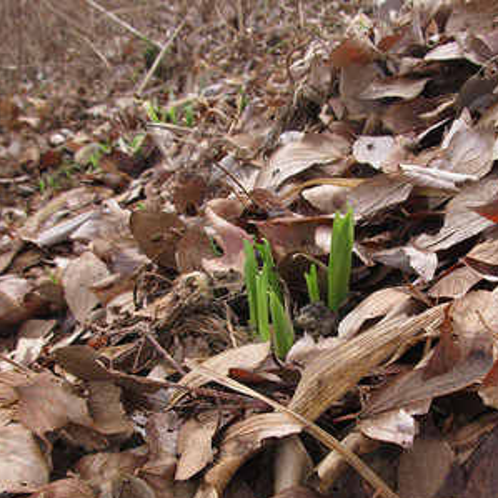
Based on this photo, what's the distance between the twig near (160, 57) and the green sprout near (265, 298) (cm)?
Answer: 81.6 cm
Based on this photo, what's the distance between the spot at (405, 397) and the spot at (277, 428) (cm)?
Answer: 5.3 cm
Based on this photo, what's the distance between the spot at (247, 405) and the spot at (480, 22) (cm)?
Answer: 36.0 cm
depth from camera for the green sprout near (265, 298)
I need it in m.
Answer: It's 0.334 m away.
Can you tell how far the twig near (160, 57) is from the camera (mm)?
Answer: That's 1032 mm.
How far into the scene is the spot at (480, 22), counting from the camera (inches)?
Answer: The camera is 20.3 in from the spot at (480, 22).
